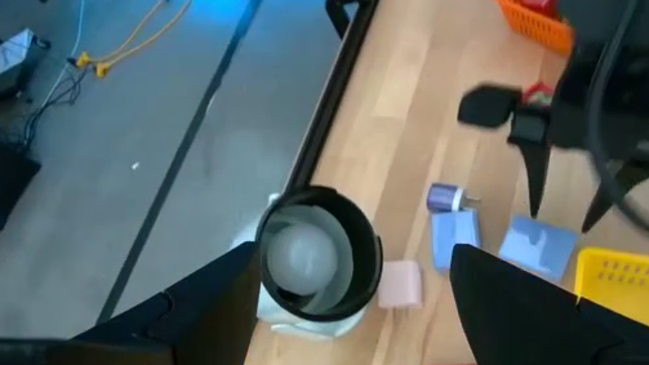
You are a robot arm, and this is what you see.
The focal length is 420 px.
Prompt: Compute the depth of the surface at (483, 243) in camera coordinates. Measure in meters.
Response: 0.428 meters.

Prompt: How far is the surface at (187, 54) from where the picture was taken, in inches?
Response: 91.3 inches.

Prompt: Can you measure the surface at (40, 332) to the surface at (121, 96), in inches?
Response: 51.5 inches.

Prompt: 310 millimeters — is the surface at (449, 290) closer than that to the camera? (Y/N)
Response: N.

